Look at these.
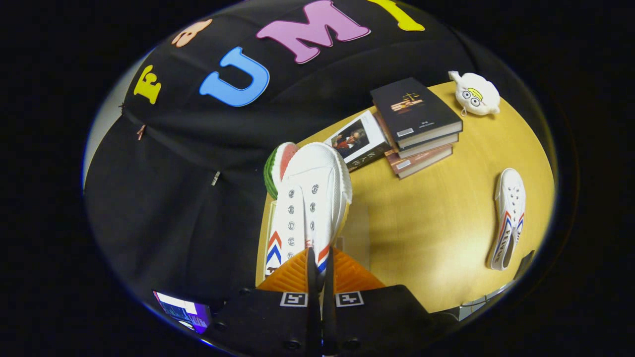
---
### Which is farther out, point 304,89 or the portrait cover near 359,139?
Point 304,89

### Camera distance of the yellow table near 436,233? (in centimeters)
27.8 cm

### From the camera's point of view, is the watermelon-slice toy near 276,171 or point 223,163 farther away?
Point 223,163

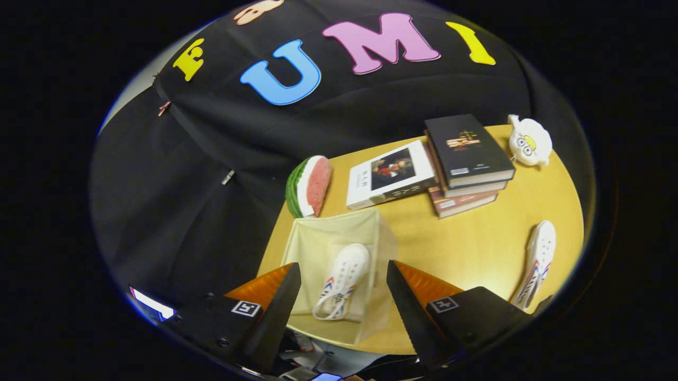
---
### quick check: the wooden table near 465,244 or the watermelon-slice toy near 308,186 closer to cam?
The wooden table

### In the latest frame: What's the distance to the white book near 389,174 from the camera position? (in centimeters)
48.1 cm

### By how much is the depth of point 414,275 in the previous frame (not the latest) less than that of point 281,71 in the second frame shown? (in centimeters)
23.2 cm

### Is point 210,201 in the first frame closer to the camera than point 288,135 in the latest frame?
No

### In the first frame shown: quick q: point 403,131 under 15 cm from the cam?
No

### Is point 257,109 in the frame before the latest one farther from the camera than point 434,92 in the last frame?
Yes

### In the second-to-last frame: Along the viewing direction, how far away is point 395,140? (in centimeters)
31.0 cm

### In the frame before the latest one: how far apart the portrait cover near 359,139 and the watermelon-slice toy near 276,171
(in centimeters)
33.4 cm

